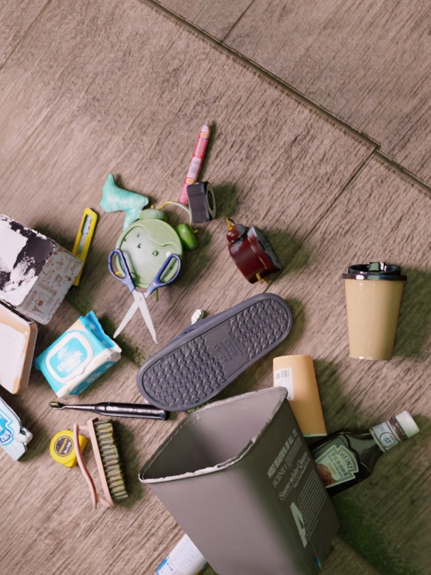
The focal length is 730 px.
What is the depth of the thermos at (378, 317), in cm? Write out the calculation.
Edge pixels: (374, 261), (374, 360)
Actual size parallel to the image plane ≈ 14.7 cm
Apparent size = 360 - 261 = 99 px
Depth = focal length · actual size / apparent size = 730 · 14.7 / 99 = 108.4 cm
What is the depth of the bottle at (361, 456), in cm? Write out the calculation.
Edge pixels: (318, 473), (417, 424)
Actual size parallel to the image plane ≈ 16.5 cm
Apparent size = √((417 - 318)² + (473 - 424)²) = 110 px
Depth = focal length · actual size / apparent size = 730 · 16.5 / 110 = 109.5 cm
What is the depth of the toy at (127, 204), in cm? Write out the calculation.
Edge pixels: (102, 188), (140, 214)
Actual size parallel to the image plane ≈ 8.0 cm
Apparent size = √((140 - 102)² + (214 - 188)²) = 46 px
Depth = focal length · actual size / apparent size = 730 · 8.0 / 46 = 127.0 cm
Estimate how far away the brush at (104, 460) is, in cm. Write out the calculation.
Edge pixels: (89, 419), (108, 506)
Actual size parallel to the image plane ≈ 14.7 cm
Apparent size = √((108 - 89)² + (506 - 419)²) = 89 px
Depth = focal length · actual size / apparent size = 730 · 14.7 / 89 = 120.6 cm
